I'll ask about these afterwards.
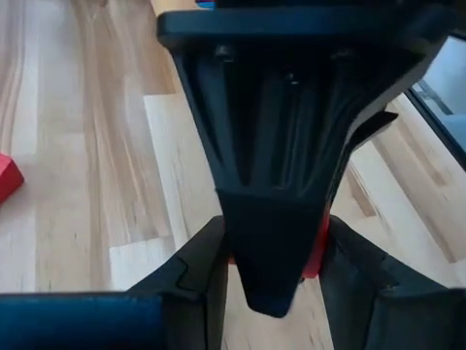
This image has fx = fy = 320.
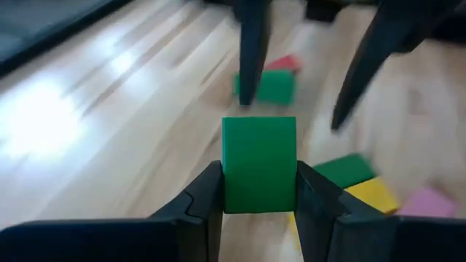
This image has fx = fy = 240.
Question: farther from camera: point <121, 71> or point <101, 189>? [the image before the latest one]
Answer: point <121, 71>

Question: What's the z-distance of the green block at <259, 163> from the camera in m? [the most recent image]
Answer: 0.094 meters

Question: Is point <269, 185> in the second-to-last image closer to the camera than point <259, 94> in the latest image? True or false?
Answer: true

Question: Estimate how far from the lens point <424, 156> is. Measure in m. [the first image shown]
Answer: 0.334 meters

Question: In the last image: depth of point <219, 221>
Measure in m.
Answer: 0.087 meters

